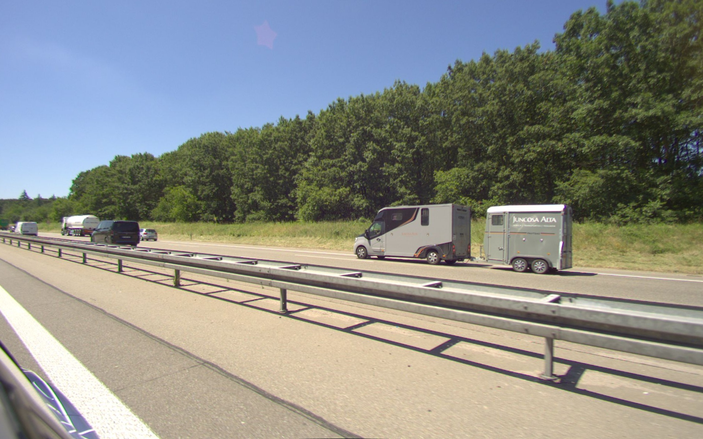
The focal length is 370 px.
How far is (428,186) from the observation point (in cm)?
4430

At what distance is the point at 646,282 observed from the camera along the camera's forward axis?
1224 cm

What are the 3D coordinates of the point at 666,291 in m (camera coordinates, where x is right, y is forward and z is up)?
(8.57, 9.78, -1.90)

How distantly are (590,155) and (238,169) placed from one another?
51148 mm

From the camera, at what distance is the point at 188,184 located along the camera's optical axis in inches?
3012

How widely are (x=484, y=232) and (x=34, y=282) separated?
1514 centimetres

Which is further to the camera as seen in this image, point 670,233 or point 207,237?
point 207,237

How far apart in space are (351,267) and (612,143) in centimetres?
2526

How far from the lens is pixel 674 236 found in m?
19.1

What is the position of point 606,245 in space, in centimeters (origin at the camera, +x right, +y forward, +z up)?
(912, 1277, -92)

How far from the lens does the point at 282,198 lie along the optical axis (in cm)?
5798

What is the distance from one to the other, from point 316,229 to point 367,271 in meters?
23.6

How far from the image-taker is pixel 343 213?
48.3 m

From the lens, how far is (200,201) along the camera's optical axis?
75.1 m

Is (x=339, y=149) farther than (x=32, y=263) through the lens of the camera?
Yes

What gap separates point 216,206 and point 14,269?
199 feet

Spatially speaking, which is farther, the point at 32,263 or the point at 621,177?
the point at 621,177

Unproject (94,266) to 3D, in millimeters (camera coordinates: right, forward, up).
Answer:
(-8878, 12887, -1664)

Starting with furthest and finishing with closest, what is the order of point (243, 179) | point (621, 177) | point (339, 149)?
point (243, 179), point (339, 149), point (621, 177)

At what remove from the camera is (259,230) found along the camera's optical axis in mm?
43286

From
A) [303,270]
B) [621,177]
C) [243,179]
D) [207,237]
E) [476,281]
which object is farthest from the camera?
[243,179]

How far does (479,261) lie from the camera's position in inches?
616

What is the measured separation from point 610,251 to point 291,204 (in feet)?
157
